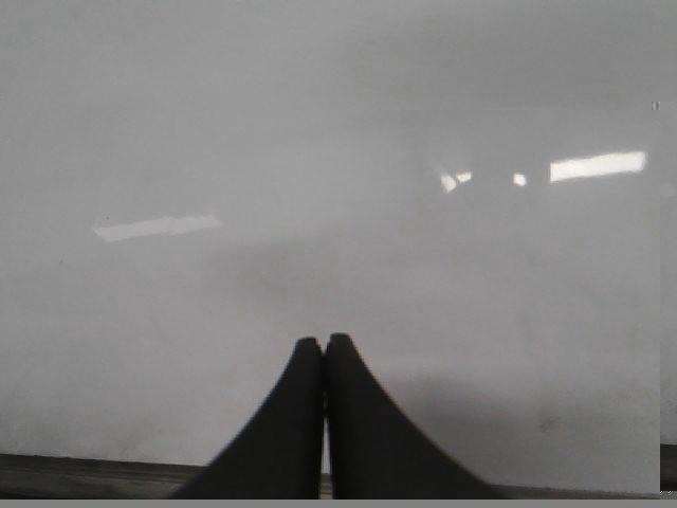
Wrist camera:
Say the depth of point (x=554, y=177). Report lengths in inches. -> about 6.8 in
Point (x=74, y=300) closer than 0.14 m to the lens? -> nope
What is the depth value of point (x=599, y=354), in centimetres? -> about 18.1 cm
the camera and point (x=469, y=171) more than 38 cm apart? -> nope
